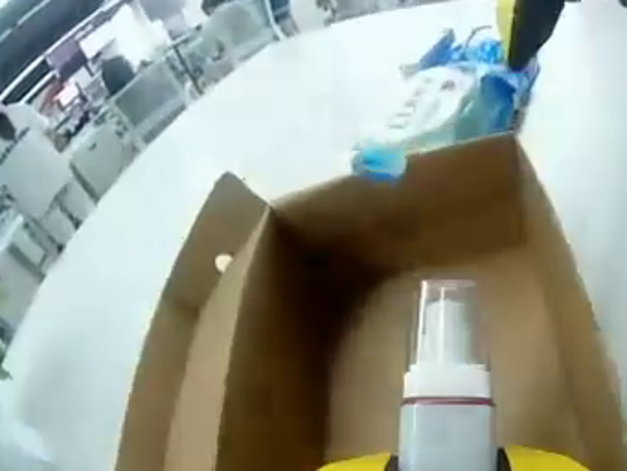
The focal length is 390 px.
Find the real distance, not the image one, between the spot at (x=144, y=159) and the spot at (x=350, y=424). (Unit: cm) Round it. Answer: ~89cm.
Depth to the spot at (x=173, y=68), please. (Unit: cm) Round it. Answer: ~272cm.
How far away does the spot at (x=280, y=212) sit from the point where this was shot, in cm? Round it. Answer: ~24cm.
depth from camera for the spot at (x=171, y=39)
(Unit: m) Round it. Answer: ~3.37m.
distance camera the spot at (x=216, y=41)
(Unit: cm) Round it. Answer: ~290cm.
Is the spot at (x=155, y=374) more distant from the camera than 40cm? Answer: No.
